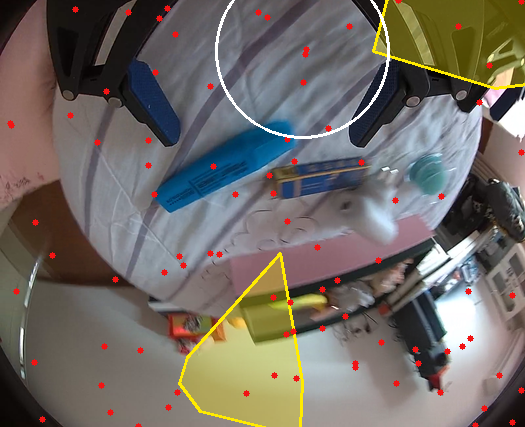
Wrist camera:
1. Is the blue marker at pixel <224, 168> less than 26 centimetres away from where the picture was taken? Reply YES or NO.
YES
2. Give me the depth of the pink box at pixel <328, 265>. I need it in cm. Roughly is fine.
19 centimetres
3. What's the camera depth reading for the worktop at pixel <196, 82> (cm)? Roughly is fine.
9 centimetres
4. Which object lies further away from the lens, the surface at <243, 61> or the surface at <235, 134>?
the surface at <235, 134>
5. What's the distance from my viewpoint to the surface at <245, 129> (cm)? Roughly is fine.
12 centimetres
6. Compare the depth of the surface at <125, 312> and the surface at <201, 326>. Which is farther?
the surface at <125, 312>
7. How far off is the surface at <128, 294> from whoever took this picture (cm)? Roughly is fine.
128 centimetres
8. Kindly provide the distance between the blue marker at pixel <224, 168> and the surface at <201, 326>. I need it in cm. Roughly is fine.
119 centimetres
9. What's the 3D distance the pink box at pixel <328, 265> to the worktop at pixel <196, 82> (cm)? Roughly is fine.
20 centimetres
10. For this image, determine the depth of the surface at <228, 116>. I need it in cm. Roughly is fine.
11 centimetres
